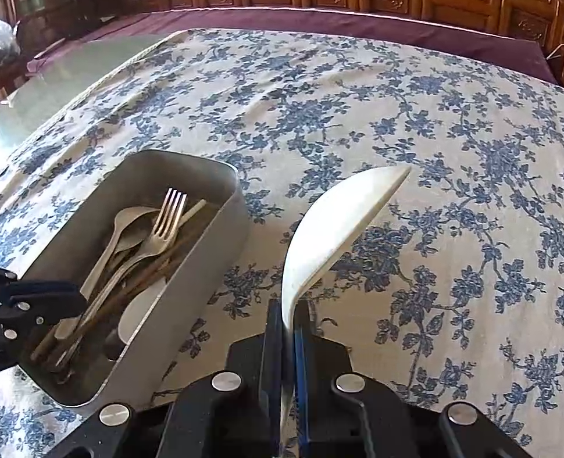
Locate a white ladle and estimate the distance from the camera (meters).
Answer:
[336, 221], 0.114 meters

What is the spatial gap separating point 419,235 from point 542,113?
32.1 centimetres

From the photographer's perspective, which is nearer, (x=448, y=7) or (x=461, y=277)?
(x=461, y=277)

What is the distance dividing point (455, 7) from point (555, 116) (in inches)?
30.82

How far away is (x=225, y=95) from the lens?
45.5cm

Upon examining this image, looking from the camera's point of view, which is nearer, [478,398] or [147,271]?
[478,398]

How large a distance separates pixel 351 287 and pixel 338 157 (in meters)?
0.146

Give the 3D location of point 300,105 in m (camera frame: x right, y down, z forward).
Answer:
(0.023, -0.151, 0.421)

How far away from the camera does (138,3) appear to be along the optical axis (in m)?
1.428

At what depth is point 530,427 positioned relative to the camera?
0.163 meters

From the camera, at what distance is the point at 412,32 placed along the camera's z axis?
0.880 meters

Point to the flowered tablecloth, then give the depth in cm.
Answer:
(492,179), 30.8 cm

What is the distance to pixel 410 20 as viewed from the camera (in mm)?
954

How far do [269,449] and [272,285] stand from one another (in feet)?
0.638

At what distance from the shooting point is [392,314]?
23.4 cm

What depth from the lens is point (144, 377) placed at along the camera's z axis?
19.5 cm

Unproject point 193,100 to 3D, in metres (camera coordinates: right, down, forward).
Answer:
(-0.122, -0.176, 0.461)

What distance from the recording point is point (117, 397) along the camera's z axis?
6.78 inches

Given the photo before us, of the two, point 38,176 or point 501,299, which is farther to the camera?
point 38,176
